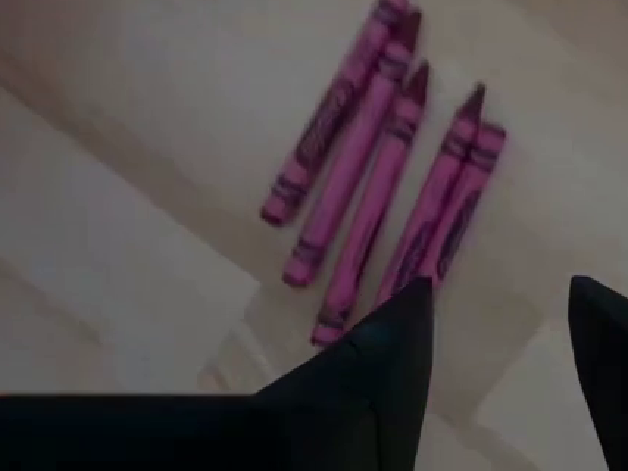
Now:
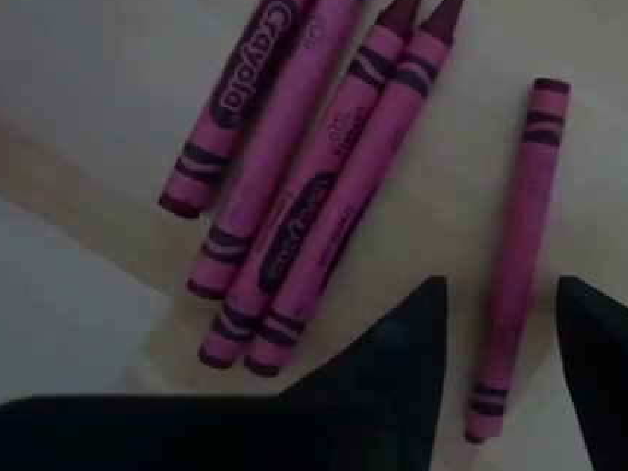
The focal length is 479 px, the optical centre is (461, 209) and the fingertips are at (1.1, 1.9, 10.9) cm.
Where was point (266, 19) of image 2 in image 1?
[335, 99]
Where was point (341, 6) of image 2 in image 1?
[386, 89]
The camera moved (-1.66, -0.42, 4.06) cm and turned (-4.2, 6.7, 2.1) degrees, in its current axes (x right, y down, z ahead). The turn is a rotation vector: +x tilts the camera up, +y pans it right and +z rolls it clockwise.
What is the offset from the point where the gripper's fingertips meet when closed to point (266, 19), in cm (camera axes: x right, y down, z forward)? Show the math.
Same point in image 1: (335, 99)
Lens distortion: small
Without the rotation = (335, 99) rotated by (4.2, -6.7, -2.1) degrees = (265, 62)
Shift in y = 62 - 19 = 43 px
Pixels from centre = 62 - 209 = -147 px
Depth = (focal length · move down - pixels from centre · move ahead) / shift = (479 · (-0.42) - (-147) · 4.06) / 43 = (-201.18 - (-596.82)) / 43 = 395.64 / 43 = 9.2 cm
Right of the camera = (x - centre x) · depth / focal length = (266 - 461) · 9.2 / 479 = -3.7 cm
Down from the camera = (y - centre y) · depth / focal length = (19 - 209) · 9.2 / 479 = -3.6 cm
From the fingertips = (right, down, depth) - fingertips = (-3.7, -3.6, 9.2) - (1.1, 1.9, 10.9) = (-4.8, -5.5, -1.7) cm
If I closed now, would that point be between the fingertips? no
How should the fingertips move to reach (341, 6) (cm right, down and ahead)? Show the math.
Same point in image 1: (386, 89)
Lens distortion: small
Without the rotation = (386, 89) rotated by (4.2, -6.7, -2.1) degrees = (320, 51)
Shift in y = 51 - 6 = 45 px
Pixels from centre = 51 - 209 = -158 px
Depth = (focal length · move down - pixels from centre · move ahead) / shift = (479 · (-0.42) - (-158) · 4.06) / 45 = (-201.18 - (-641.48)) / 45 = 440.3 / 45 = 9.8 cm
Right of the camera = (x - centre x) · depth / focal length = (341 - 461) · 9.8 / 479 = -2.5 cm
Down from the camera = (y - centre y) · depth / focal length = (6 - 209) · 9.8 / 479 = -4.2 cm
From the fingertips = (right, down, depth) - fingertips = (-2.5, -4.2, 9.8) - (1.1, 1.9, 10.9) = (-3.6, -6.1, -1.1) cm
If I closed now, would that point be between the fingertips? no
